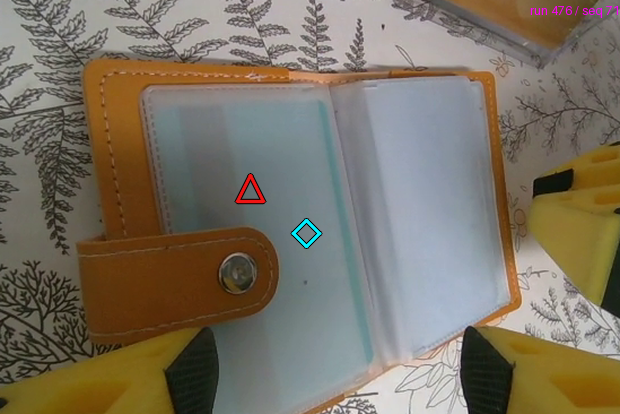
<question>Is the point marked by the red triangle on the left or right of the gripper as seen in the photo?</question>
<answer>left</answer>
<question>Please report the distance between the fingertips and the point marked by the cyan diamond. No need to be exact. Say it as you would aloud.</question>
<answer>four centimetres</answer>
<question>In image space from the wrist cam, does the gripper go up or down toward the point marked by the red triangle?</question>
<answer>up</answer>
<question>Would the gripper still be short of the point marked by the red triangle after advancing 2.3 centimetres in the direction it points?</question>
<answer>yep</answer>
